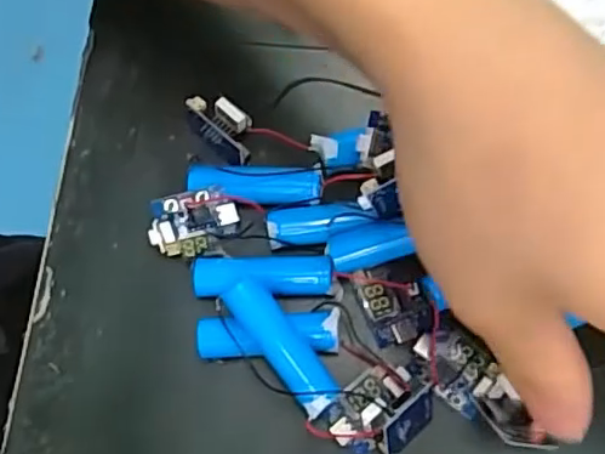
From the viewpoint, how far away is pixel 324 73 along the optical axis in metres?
0.287

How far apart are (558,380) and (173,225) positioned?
14.6cm

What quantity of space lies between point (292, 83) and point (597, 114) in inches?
6.00

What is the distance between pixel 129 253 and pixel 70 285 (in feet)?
0.082

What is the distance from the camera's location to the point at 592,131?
0.157 metres

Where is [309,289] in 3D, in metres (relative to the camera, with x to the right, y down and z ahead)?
(0.003, 0.023, 0.255)

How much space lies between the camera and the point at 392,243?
0.248 metres

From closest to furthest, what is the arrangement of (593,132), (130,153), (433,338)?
(593,132) → (433,338) → (130,153)

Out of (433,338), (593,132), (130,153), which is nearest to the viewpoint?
(593,132)

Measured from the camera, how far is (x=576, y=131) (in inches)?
6.14

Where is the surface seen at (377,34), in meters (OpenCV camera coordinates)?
(0.017, -0.044, 0.160)

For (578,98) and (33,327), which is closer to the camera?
(578,98)

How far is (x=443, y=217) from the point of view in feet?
0.534

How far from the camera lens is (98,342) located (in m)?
0.263

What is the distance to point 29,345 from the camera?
263 millimetres

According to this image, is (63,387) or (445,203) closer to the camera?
(445,203)

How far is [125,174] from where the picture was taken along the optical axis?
0.282 m

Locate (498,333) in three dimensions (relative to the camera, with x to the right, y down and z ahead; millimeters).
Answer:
(49, 26, 174)

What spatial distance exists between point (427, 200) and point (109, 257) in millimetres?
148

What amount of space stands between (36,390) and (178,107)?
0.122m

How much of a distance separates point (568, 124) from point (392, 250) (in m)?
0.101

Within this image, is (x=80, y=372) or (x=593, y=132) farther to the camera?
(x=80, y=372)

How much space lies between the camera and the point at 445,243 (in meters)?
0.164
